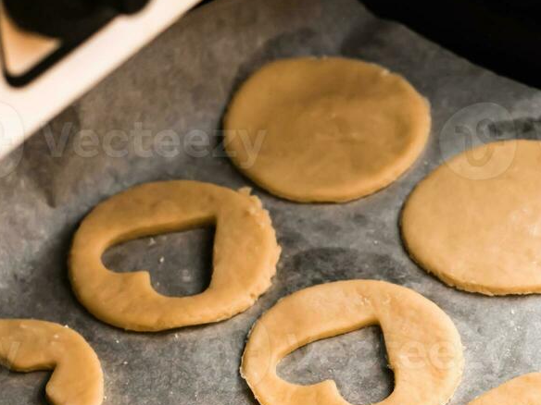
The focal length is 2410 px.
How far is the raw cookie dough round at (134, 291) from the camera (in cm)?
75.3
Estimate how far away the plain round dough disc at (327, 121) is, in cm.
79.4
